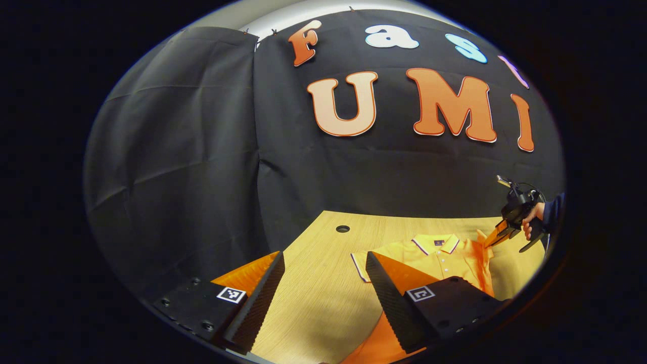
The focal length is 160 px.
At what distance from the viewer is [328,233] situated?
608mm

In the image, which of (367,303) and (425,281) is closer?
(425,281)

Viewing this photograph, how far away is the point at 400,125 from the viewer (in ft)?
1.700

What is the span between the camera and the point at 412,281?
0.081 metres

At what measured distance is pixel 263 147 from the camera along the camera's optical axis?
0.706 metres

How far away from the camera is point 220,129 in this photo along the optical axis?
1.752 feet

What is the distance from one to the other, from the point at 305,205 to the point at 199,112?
0.698 m

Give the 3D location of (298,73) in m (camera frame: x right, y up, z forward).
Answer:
(-0.121, 0.607, 0.593)

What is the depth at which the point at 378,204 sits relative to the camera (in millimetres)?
685

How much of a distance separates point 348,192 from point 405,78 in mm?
614

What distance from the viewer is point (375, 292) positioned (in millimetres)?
298

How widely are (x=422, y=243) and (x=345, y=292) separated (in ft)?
1.051

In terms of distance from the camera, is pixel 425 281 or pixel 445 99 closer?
pixel 425 281

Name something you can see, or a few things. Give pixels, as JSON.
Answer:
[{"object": "dark blue sleeve", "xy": [553, 210]}]

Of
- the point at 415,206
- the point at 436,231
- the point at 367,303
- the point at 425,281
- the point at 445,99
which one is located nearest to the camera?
the point at 425,281

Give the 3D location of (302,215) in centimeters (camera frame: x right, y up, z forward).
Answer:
(-11.1, -17.4, 81.0)

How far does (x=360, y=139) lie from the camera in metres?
0.607

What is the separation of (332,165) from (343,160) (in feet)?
0.186
